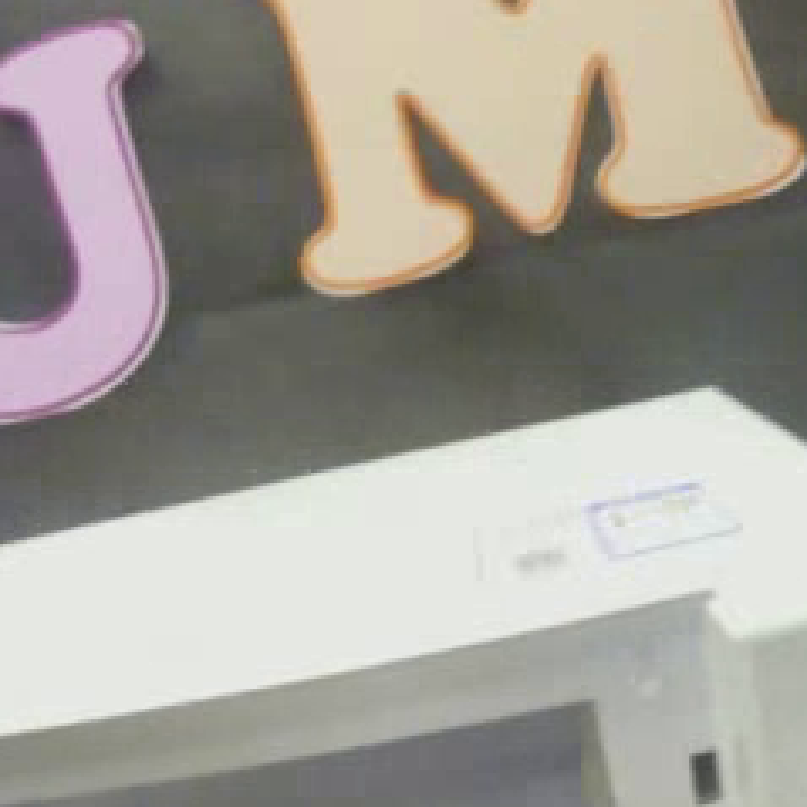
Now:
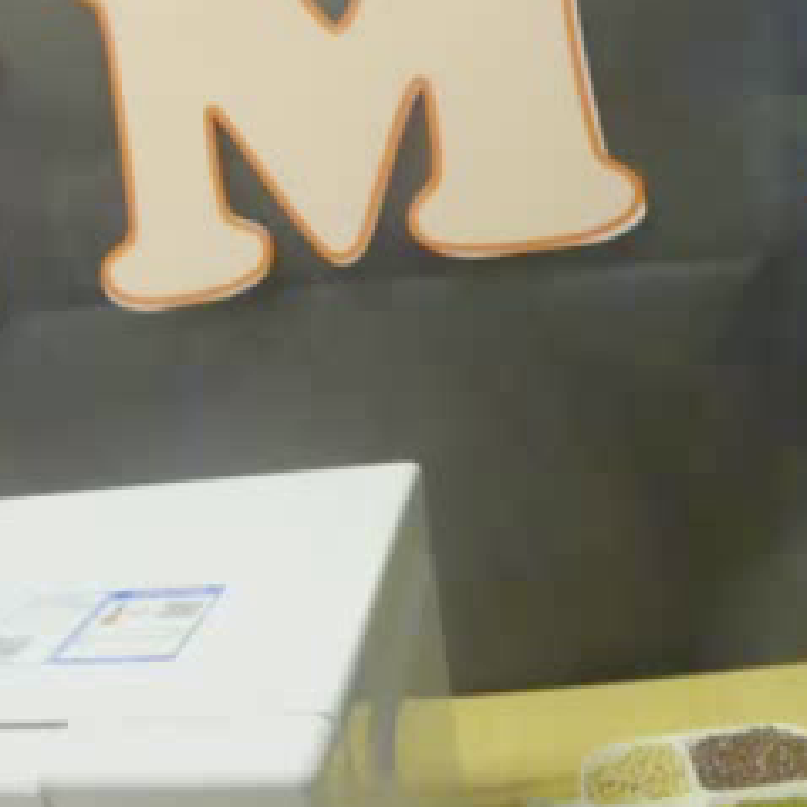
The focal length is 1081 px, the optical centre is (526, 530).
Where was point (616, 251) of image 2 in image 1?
[777, 203]
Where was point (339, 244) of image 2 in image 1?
[536, 214]
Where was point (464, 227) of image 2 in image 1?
[649, 190]
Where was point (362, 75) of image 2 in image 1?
[543, 54]
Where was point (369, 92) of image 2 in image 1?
[552, 69]
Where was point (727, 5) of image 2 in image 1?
out of view
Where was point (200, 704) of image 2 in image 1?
out of view
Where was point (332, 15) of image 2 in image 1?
out of view
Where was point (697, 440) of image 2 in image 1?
out of view
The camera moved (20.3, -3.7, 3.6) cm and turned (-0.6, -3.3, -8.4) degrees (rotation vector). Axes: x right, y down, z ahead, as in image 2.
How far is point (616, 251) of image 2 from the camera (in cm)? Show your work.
Match in image 1: (777, 203)
Lens distortion: too large to triangulate
Depth by eye ≈ 66.4 cm
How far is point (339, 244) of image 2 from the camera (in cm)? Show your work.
Match in image 1: (536, 214)
Lens distortion: too large to triangulate
Depth by eye ≈ 66.7 cm
